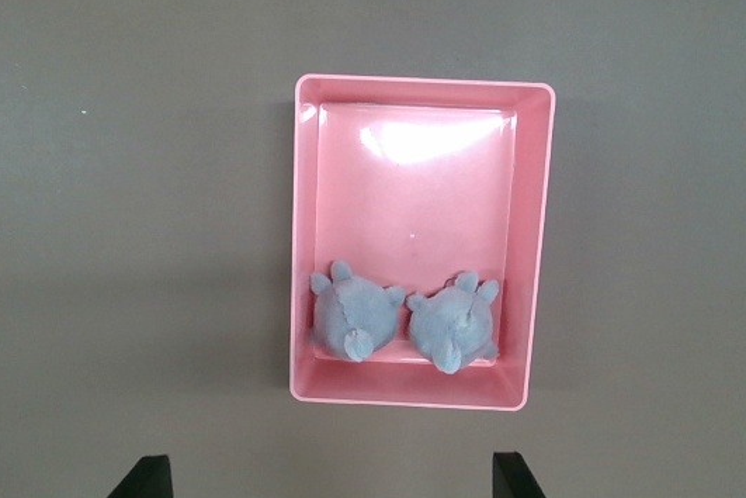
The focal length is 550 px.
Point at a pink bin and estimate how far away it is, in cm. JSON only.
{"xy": [419, 175], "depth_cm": 61.3}
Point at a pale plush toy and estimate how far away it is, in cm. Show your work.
Position in the image: (357, 313)
Edge pixels: (316, 299), (393, 332)
Span in the image = sqrt((393 - 316)^2 + (332 - 299)^2) = 84 px
Physical span ≈ 9.3 cm
Depth = focal length * physical span / span in the image = 550 * 9.3 / 84 = 60.9 cm
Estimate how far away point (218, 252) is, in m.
0.63
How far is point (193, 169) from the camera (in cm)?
61.7
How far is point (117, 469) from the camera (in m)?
0.68
